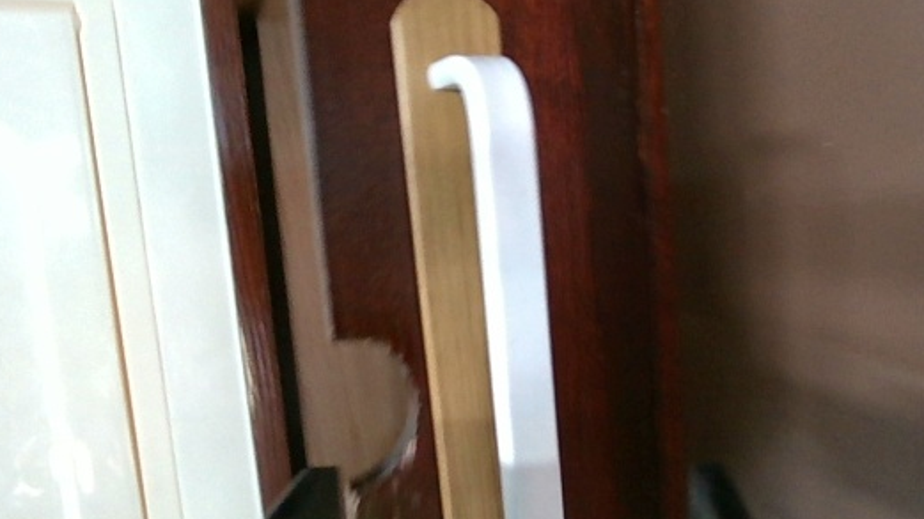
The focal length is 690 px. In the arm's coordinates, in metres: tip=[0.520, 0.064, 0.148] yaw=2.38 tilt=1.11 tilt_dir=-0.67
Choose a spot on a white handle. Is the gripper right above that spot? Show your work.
White handle: at (520, 381)
Where the gripper would land: (509, 448)
Gap right in the image: about 0.000 m
Gap up in the image: about 0.016 m
Image right, in the arm's axes = (cos(yaw), sin(yaw)) = (cos(2.38), sin(2.38)) = (-0.724, 0.690)
Image up, in the arm's axes = (-sin(yaw), cos(yaw)) = (-0.690, -0.724)
Move = gap right * image right + gap up * image up = 0.000 * (-0.724, 0.690) + 0.016 * (-0.690, -0.724) = (-0.011, -0.012) m
Target = tip + move = (0.520, 0.064) + (-0.011, -0.012) = (0.509, 0.052) m
Distance to move = sqrt((-0.011)^2 + (-0.012)^2) = 0.016 m
Lined up (within 0.02 m)? 0.016 < 0.02, so yes
